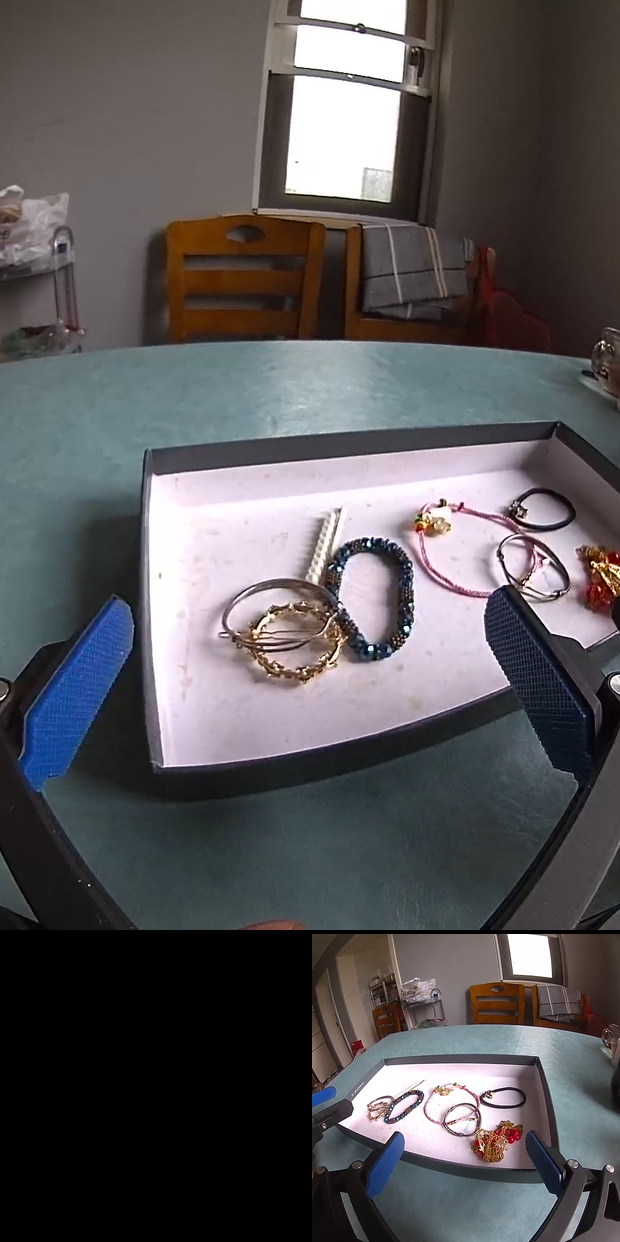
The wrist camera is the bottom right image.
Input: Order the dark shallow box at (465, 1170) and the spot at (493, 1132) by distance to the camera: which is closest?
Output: the dark shallow box at (465, 1170)
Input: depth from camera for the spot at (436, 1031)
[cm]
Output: 50.2 cm
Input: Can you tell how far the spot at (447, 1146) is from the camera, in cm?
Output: 15.8 cm
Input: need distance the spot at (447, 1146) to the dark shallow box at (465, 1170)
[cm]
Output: 5.4 cm
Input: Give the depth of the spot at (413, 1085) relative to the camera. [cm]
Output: 25.2 cm
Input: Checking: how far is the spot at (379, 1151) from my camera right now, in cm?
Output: 7.6 cm
